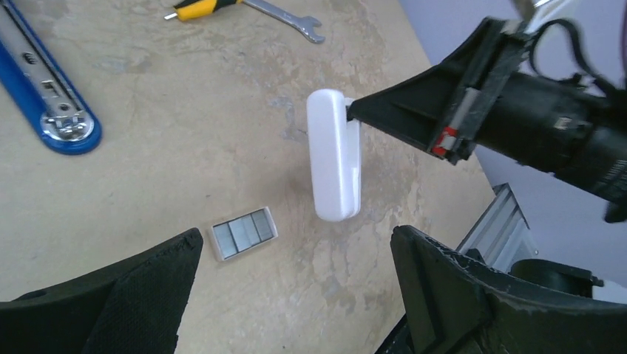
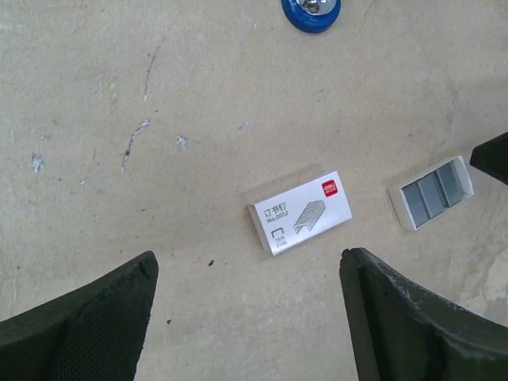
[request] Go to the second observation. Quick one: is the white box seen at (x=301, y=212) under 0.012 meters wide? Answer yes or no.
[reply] no
